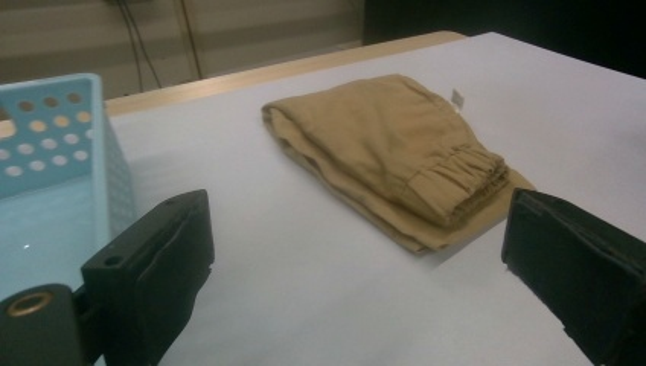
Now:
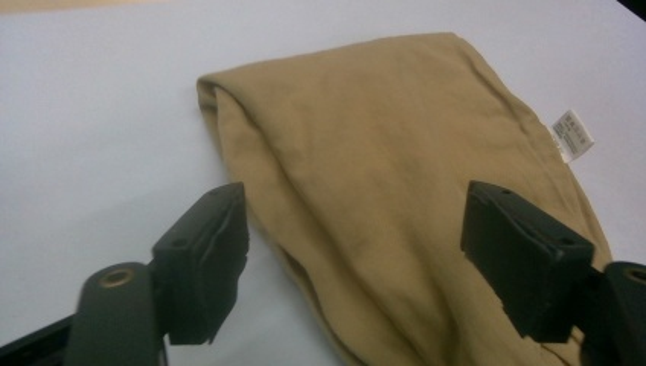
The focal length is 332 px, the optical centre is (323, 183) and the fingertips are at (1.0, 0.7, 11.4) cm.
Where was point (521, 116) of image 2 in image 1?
[434, 99]
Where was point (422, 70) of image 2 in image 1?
[377, 90]
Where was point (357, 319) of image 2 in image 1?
[343, 181]
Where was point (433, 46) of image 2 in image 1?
[384, 80]
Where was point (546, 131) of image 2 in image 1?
[447, 103]
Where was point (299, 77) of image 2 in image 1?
[310, 99]
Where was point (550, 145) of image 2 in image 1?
[450, 108]
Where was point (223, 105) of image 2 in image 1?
[275, 116]
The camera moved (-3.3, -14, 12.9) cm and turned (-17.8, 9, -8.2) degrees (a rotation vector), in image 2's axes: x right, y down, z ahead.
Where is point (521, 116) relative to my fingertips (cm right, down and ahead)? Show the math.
In image 1: (434, 99)
Lens distortion: small
With the camera's turn undone = (434, 99) rotated by (17.8, -9, 8.2) degrees = (408, -2)
Shift in y = -2 - 116 = -118 px
Pixels from centre = -2 - 183 = -185 px
Depth = (focal length * move down - pixels from centre * move ahead) / shift = (332 * (-14) - (-185) * 12.9) / (-118) = (-4648 - (-2386.5)) / (-118) = -2261.5 / (-118) = 19.2 cm
Right of the camera ~ 11.6 cm
Down from the camera ~ -3.9 cm
From the fingertips = (right, down, depth) - fingertips = (11.6, -3.9, 19.2) - (1.0, 0.7, 11.4) = (10.6, -4.6, 7.8) cm
Between the fingers? no
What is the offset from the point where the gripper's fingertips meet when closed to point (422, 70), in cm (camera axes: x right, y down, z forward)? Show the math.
In image 1: (377, 90)
Lens distortion: small
With the camera's turn undone = (377, 90) rotated by (17.8, -9, 8.2) degrees = (351, -27)
Shift in y = -27 - 70 = -97 px
Pixels from centre = -27 - 183 = -210 px
Depth = (focal length * move down - pixels from centre * move ahead) / shift = (332 * (-14) - (-210) * 12.9) / (-97) = (-4648 - (-2709)) / (-97) = -1939 / (-97) = 20.0 cm
Right of the camera = (x - centre x) * depth / focal length = (422 - 323) * 20.0 / 332 = 6.0 cm
Down from the camera = (y - centre y) * depth / focal length = (70 - 183) * 20.0 / 332 = -6.8 cm
From the fingertips = (right, down, depth) - fingertips = (6.0, -6.8, 20.0) - (1.0, 0.7, 11.4) = (5.0, -7.5, 8.6) cm
Between the fingers? no
